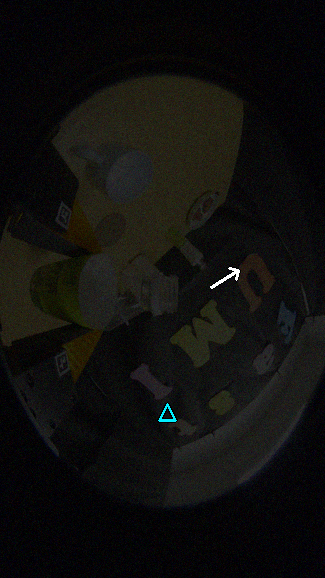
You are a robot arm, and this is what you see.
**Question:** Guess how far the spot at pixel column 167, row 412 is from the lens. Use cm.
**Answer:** About 78.1 cm

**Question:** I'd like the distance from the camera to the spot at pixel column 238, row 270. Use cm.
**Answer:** About 69.7 cm

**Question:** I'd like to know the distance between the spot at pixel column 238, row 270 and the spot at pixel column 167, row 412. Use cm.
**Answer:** About 108.1 cm

